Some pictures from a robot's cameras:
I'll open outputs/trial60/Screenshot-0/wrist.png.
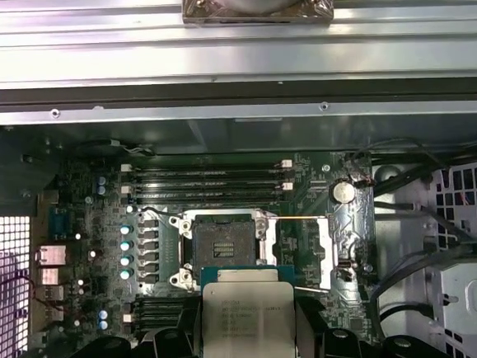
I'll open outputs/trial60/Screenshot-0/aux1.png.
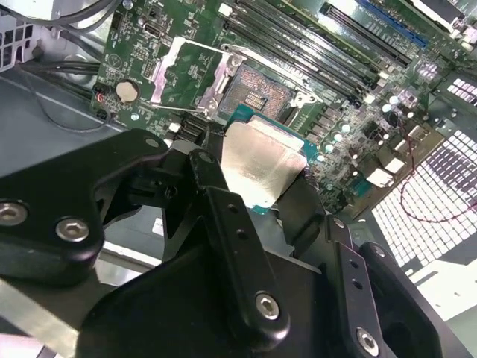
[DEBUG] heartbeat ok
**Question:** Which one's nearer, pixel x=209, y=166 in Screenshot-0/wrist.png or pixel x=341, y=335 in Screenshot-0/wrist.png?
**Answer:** pixel x=341, y=335 in Screenshot-0/wrist.png

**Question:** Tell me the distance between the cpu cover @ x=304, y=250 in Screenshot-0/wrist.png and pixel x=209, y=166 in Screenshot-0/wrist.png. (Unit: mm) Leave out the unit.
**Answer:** 119

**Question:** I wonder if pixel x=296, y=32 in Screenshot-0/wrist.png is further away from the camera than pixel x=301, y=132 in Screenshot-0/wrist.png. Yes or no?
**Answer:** yes

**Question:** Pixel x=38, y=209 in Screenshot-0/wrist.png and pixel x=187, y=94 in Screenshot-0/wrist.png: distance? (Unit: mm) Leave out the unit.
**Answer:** 202

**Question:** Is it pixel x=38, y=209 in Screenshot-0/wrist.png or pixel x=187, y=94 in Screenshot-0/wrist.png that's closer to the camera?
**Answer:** pixel x=187, y=94 in Screenshot-0/wrist.png

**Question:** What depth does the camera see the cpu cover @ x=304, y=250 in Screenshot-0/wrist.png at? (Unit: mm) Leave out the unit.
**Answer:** 308

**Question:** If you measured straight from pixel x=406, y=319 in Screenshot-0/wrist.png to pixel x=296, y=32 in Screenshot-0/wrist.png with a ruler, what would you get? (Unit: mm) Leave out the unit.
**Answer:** 307

